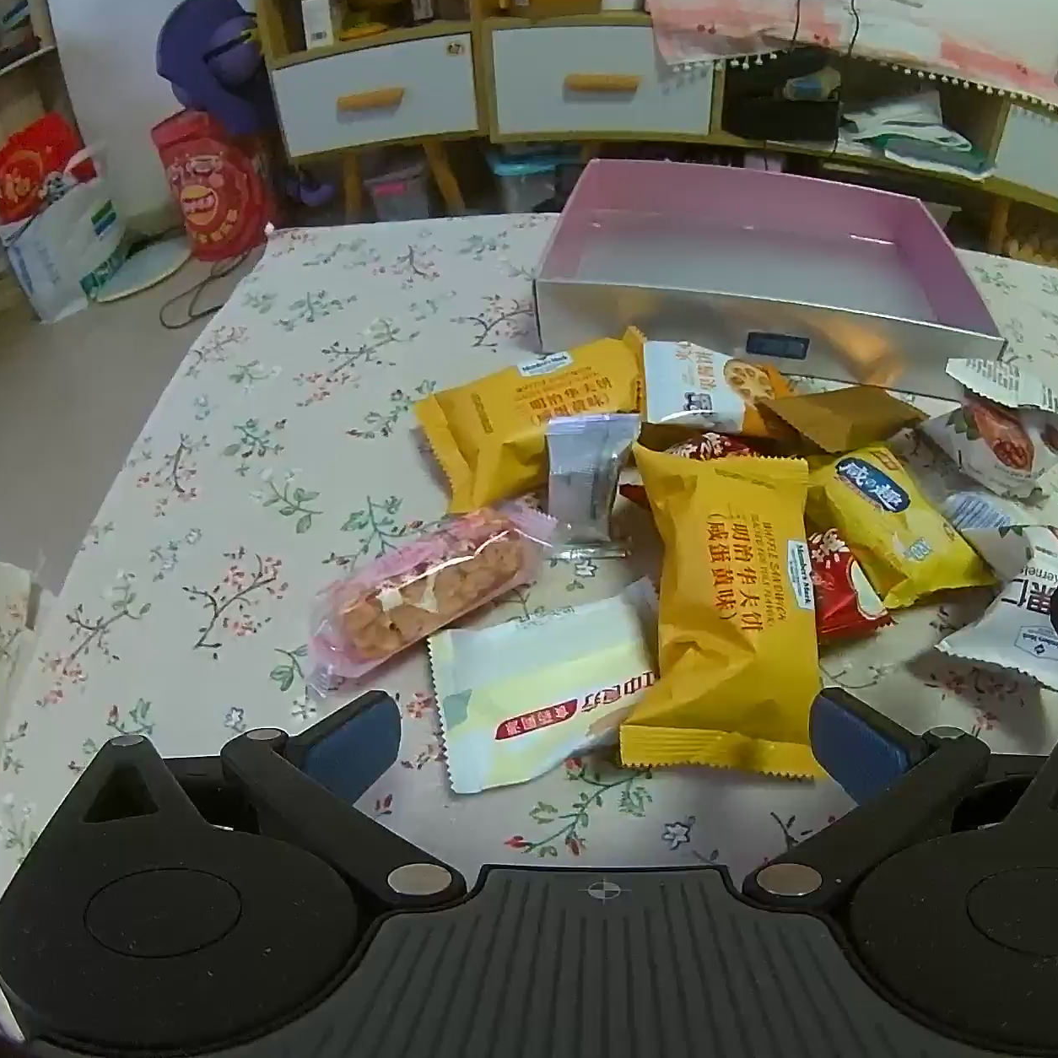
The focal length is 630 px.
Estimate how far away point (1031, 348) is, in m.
0.352
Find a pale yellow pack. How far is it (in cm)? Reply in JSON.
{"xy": [538, 679], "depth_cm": 20.5}
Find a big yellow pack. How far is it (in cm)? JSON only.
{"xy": [732, 601], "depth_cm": 17.7}
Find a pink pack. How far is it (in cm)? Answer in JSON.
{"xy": [429, 595], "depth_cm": 20.8}
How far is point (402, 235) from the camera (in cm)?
42.2
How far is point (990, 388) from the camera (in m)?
0.226
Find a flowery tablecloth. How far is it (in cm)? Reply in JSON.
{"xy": [182, 401], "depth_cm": 31.8}
